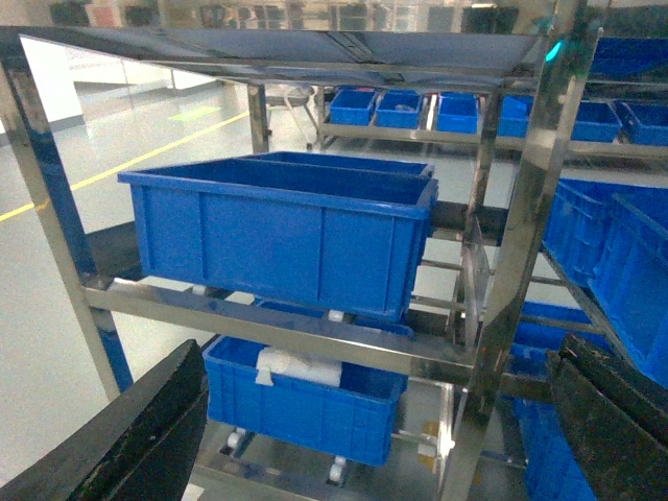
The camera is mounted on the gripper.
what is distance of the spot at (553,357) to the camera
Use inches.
It's 4.1 in away.

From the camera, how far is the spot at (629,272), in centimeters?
Approximately 59.2 cm.

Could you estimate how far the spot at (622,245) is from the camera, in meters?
It's 0.627 m away.

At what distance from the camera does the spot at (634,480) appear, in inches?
I'd estimate 2.9 in.

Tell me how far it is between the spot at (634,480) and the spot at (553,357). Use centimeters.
Somewhere around 3.4 cm.

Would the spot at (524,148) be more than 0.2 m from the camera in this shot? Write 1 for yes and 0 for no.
1

